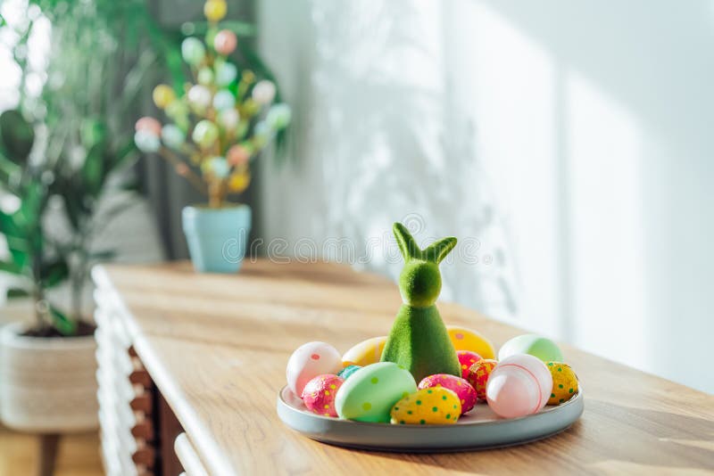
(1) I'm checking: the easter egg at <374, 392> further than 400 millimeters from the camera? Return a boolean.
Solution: True
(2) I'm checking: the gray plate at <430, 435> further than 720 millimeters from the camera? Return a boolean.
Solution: True
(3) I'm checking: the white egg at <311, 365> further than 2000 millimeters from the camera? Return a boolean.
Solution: False
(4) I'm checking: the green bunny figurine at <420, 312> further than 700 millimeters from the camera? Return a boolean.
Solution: True
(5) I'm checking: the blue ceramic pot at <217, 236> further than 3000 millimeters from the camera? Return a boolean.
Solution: False
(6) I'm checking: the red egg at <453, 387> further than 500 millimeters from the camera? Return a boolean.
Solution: True
